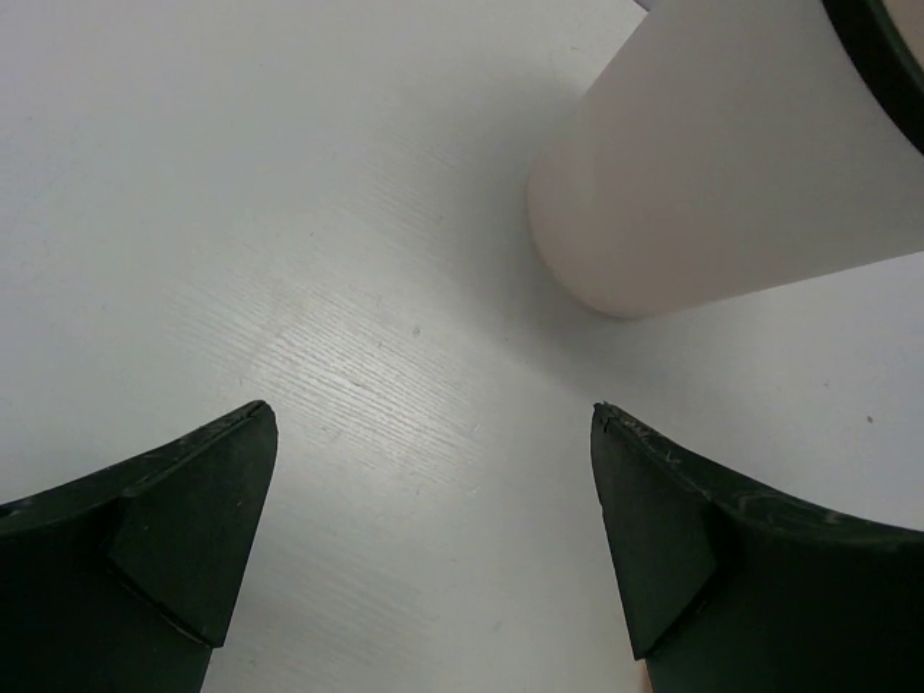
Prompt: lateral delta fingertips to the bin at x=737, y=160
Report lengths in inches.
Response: right: 4.8

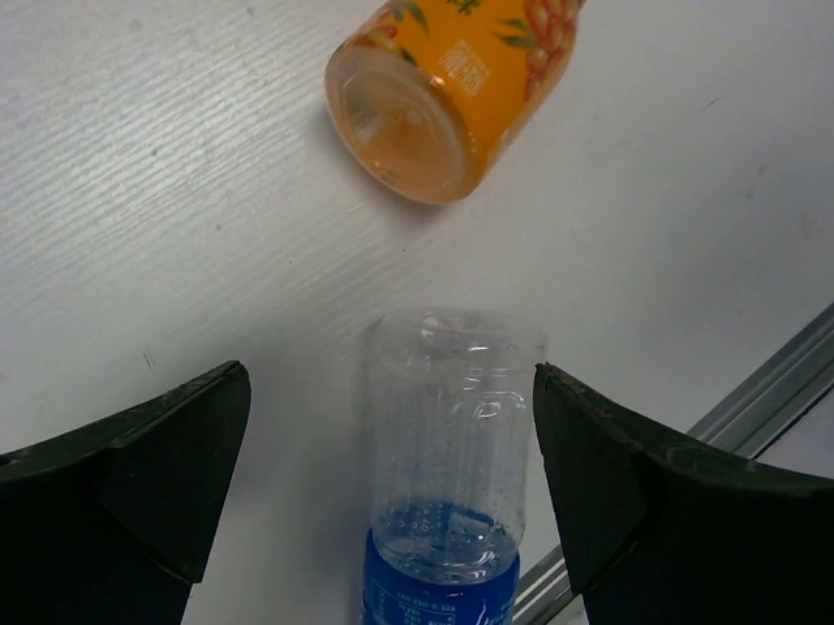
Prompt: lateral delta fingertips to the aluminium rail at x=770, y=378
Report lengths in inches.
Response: right: 9.0

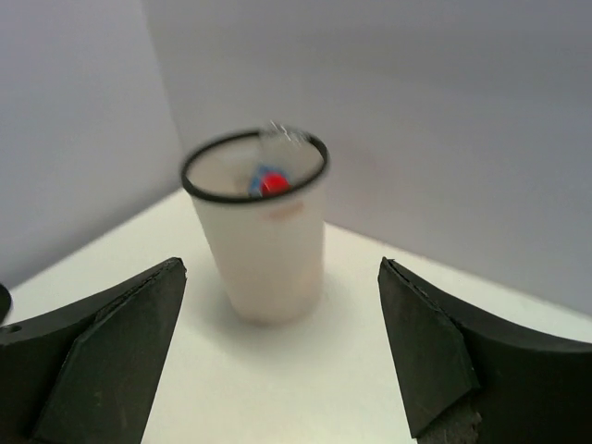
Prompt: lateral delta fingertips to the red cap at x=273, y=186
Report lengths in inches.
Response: left: 0.9

